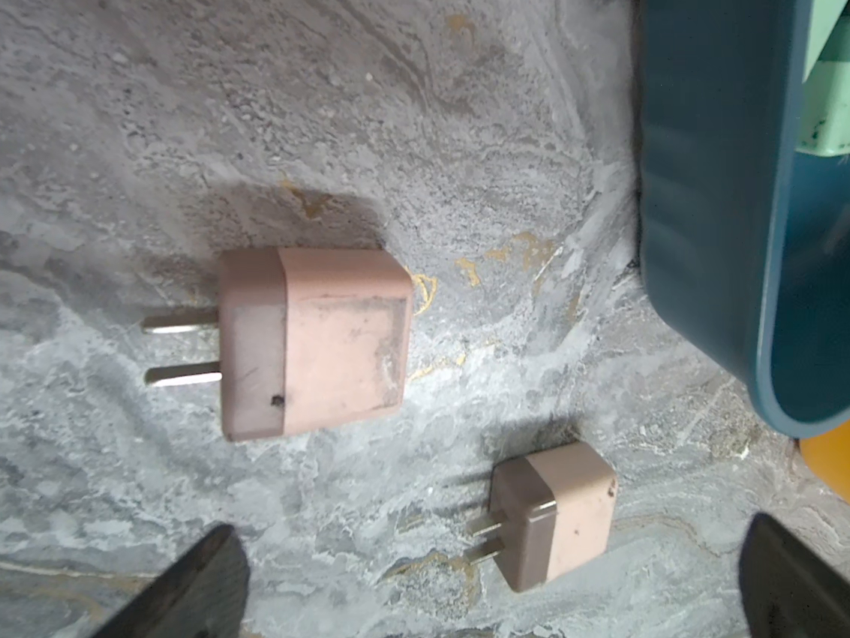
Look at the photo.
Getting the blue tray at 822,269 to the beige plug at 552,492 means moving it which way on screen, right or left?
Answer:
Left.
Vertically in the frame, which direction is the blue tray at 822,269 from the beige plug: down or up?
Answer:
Up.
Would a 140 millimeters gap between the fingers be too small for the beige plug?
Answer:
No.
